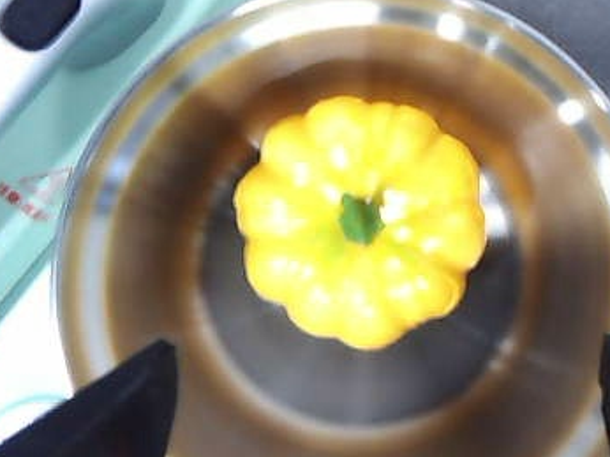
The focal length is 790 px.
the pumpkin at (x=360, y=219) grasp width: 72 mm
